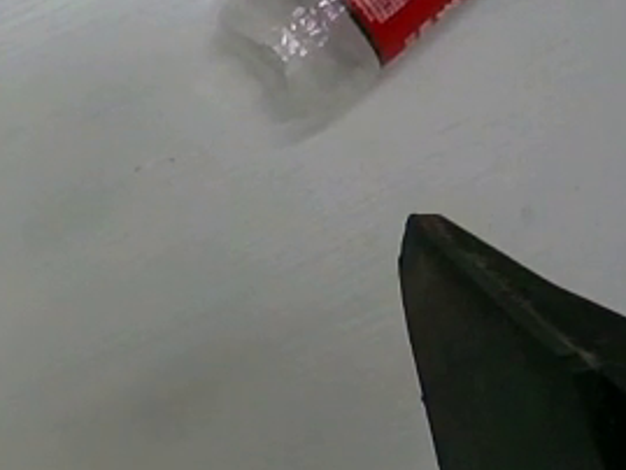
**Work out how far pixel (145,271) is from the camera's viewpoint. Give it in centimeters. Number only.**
40.3

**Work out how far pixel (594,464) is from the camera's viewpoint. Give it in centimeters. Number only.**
8.5

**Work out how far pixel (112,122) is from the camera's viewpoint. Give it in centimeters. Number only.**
38.8

